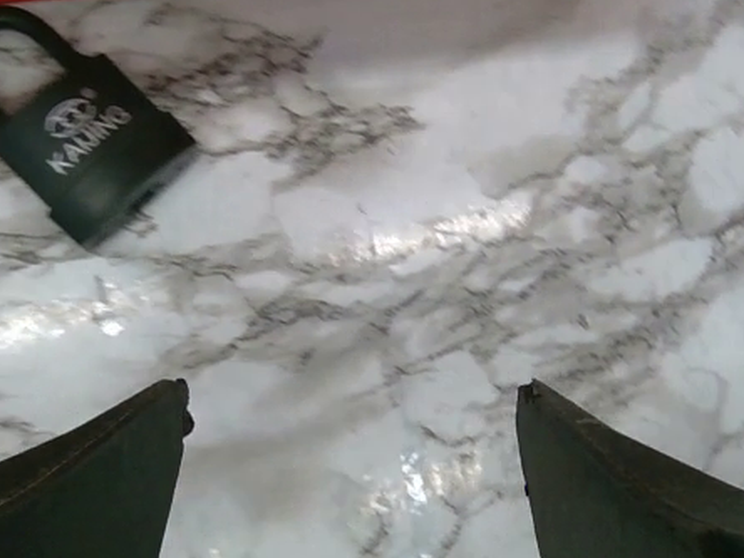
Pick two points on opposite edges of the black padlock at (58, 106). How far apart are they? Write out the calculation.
Real size: about 5.2 cm
Opposite edges: (1, 159), (110, 59)
Size in the image = sqrt((110 - 1)^2 + (159 - 59)^2) = 148 px
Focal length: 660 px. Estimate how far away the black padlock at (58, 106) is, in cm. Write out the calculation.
Depth = focal length * real size / size in the image = 660 * 5.2 / 148 = 23.2 cm
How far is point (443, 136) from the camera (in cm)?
29.1
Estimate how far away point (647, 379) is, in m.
0.319
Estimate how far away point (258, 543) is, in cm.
26.6
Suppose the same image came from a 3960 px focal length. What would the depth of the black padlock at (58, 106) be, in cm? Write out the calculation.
Depth = focal length * real size / size in the image = 3960 * 5.2 / 148 = 139.1 cm
